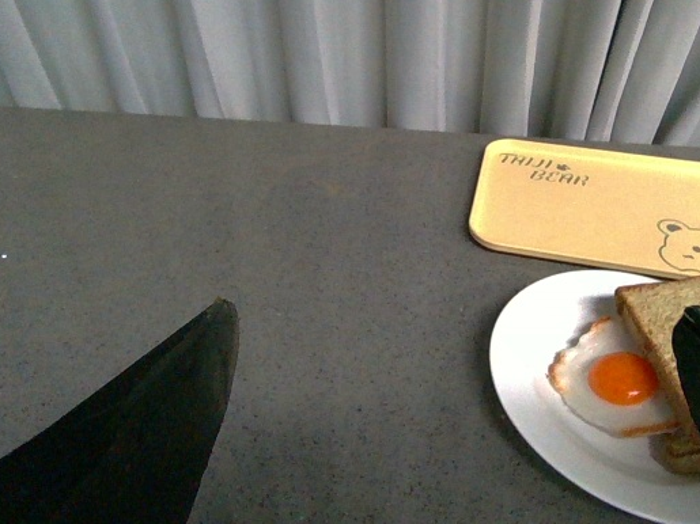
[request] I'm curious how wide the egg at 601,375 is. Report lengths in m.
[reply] 0.059 m
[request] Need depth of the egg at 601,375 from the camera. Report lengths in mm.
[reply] 366 mm
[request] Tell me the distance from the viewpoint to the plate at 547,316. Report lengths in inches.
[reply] 16.4 in
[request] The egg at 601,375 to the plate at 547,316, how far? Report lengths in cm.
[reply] 6.4 cm
